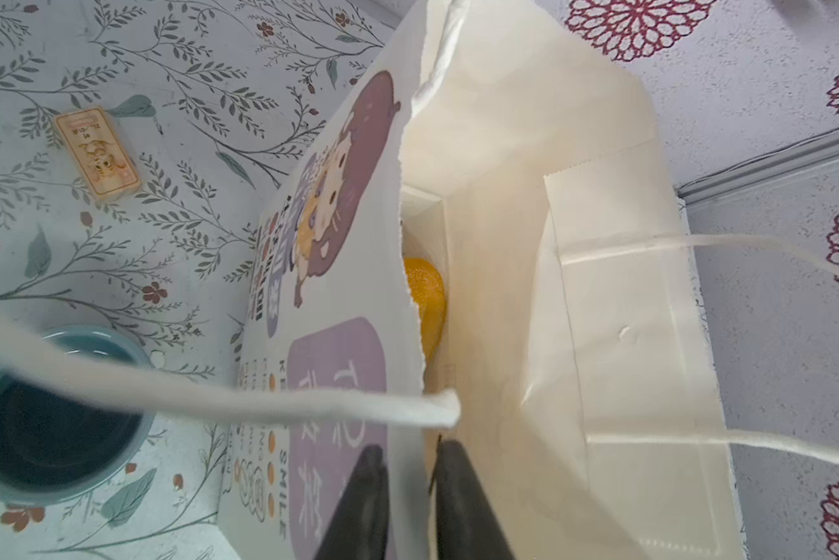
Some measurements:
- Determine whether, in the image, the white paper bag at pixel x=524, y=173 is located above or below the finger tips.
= above
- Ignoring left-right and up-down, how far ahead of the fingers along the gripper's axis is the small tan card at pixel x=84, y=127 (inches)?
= 9.1
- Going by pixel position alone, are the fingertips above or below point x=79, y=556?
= above
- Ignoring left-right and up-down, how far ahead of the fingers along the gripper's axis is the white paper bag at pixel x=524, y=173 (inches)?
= 6.1
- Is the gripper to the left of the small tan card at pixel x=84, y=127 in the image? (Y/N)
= N
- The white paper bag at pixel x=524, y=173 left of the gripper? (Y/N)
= N
